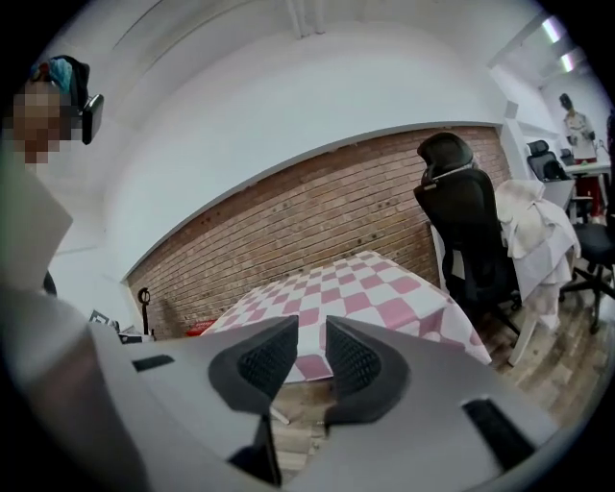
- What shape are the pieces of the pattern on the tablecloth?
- The pattern is made of squares, like a checkerboard.
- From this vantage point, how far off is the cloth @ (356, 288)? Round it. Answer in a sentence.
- The depth is 0.45 m.
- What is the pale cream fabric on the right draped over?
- It is draped over a white table or desk next to the black chair.
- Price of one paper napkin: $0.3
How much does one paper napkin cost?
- One paper napkin costs $0.3.
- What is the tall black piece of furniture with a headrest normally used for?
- Sitting at a desk
